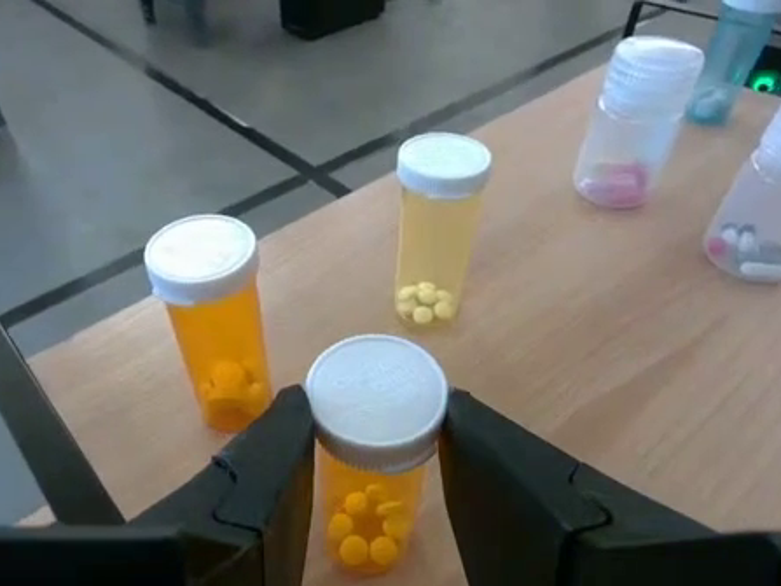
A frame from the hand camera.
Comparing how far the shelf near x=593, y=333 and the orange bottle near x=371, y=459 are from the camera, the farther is the shelf.
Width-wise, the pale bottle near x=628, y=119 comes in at 35 mm.
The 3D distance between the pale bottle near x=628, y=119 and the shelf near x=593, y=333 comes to 96 mm.
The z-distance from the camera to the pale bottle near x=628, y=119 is 227 mm.
